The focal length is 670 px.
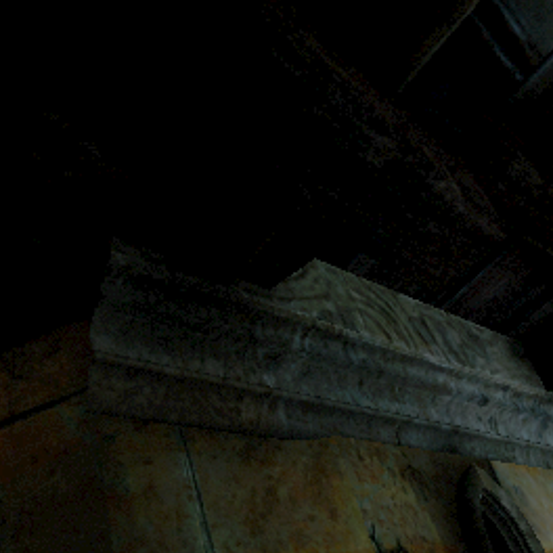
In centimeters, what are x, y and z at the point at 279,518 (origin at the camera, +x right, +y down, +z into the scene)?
(1, 61, 164)

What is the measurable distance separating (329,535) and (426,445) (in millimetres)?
657

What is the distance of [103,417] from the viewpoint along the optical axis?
1.64 meters

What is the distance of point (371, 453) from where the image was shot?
199 cm

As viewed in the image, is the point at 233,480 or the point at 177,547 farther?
the point at 233,480

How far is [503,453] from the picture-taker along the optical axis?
2.50 m

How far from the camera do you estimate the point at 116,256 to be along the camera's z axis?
1.63 m

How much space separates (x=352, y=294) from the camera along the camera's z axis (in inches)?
87.6

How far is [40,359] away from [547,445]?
2.05 m

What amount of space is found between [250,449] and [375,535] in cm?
42

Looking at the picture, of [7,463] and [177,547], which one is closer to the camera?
[177,547]

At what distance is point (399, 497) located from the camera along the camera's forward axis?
1.92 metres

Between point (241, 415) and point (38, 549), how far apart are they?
21.8 inches

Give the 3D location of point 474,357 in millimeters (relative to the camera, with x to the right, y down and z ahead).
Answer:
(773, 318, 2503)

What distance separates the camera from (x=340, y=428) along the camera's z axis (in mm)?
1976

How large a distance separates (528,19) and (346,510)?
50.4 inches

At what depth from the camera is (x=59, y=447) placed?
1618 millimetres

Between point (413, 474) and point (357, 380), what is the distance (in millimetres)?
354

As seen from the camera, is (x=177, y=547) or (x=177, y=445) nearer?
(x=177, y=547)

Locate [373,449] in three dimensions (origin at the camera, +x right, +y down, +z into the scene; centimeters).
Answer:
(30, 54, 201)

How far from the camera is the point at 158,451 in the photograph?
5.37 feet
